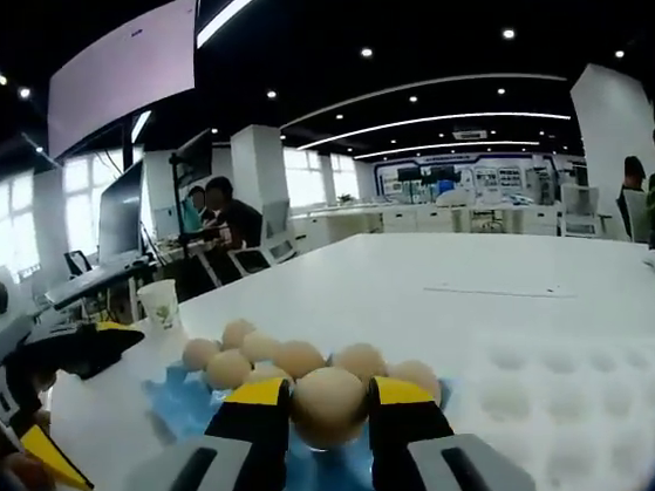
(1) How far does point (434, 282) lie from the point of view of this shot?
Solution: The depth is 42.5 cm.
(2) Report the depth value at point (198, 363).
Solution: It's 18.4 cm away.
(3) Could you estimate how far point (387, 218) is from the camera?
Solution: It's about 275.9 cm away.
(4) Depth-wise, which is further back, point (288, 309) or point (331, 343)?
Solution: point (288, 309)
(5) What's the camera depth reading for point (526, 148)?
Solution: I'd estimate 442.1 cm.
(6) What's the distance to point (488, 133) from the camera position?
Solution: 479.8 cm, roughly.
